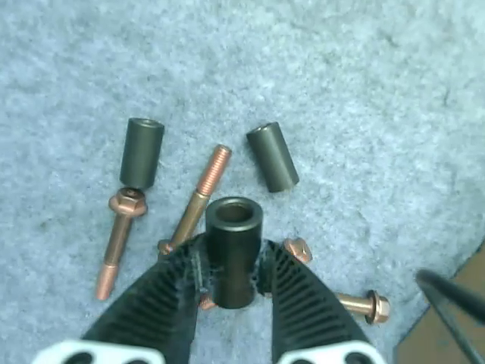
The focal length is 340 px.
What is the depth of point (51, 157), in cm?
18.9
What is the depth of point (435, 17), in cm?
16.7
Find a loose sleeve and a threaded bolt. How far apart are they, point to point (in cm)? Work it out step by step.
Loose sleeve: at (272, 158), depth ≈ 17.2 cm
Threaded bolt: at (201, 192), depth ≈ 18.5 cm
Gap in the image plane ≈ 4.2 cm
Depth gap = 18.5 - 17.2 = 1.3 cm
Straight-line distance = √(gap in the image plane² + depth gap²) = √(4.2² + 1.3²) = 4.4 cm
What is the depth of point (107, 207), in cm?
19.7
